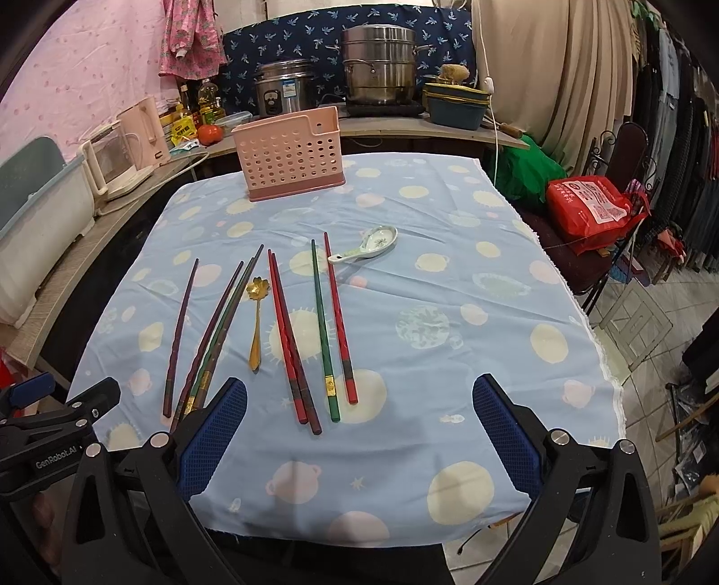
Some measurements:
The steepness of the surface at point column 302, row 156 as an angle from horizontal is 89 degrees.
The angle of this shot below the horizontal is 46 degrees.
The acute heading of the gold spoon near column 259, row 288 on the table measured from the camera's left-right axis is 83 degrees.
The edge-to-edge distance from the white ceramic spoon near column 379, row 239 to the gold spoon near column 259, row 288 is 77 mm.
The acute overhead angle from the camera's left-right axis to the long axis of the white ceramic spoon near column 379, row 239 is 46 degrees.
